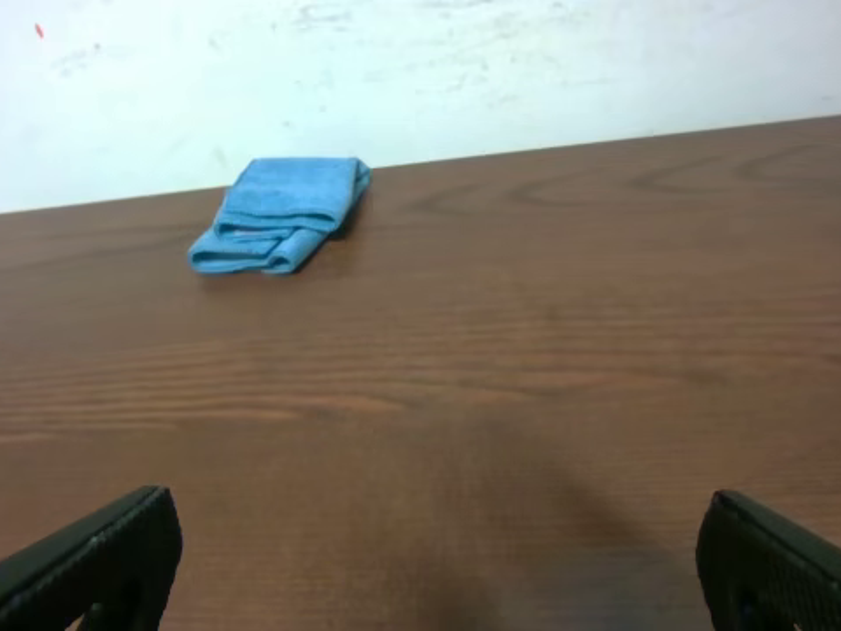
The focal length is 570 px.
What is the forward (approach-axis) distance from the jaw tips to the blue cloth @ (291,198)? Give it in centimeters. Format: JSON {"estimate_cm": 41.0}
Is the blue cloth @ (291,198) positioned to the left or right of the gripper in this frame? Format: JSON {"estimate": "left"}
